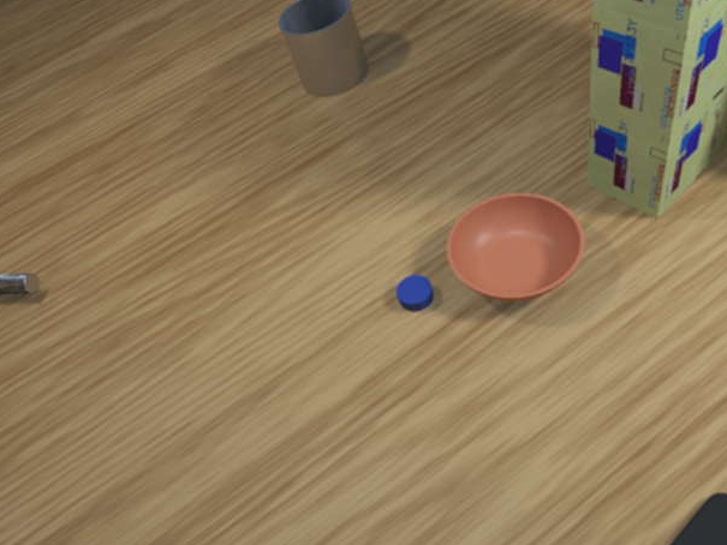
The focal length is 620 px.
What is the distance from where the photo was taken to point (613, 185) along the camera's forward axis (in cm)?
50.7

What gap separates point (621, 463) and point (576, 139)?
1.002 ft

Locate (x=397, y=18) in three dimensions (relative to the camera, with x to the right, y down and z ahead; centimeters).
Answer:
(4.3, -31.5, 77.3)

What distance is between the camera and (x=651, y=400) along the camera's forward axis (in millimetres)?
408

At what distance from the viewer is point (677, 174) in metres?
0.473

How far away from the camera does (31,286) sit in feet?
2.008

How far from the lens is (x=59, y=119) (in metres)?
0.829

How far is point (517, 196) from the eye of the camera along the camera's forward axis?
50.7 centimetres

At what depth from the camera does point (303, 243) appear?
57.9 centimetres

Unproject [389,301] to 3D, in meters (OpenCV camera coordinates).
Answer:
(0.022, 0.024, 0.513)

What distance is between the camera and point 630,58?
0.410 metres

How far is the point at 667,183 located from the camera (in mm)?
469

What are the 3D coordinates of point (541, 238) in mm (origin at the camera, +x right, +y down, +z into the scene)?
(146, -28, 505)
